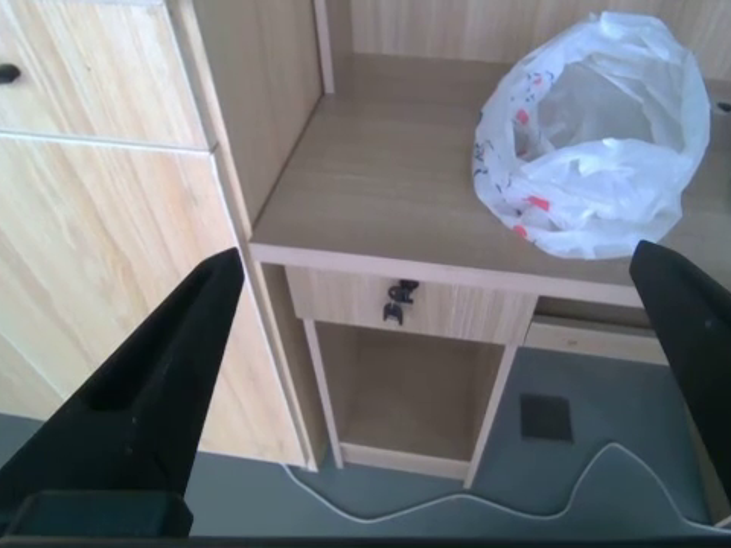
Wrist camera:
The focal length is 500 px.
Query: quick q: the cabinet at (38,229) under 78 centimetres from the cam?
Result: yes
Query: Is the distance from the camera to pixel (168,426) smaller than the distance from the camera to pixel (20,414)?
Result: yes
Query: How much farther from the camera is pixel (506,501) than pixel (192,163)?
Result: 51.1 centimetres
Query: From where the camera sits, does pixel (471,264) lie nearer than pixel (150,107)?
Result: no
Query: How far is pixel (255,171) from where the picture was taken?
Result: 54.5 centimetres
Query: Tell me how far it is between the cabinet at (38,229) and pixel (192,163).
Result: 24.6 centimetres
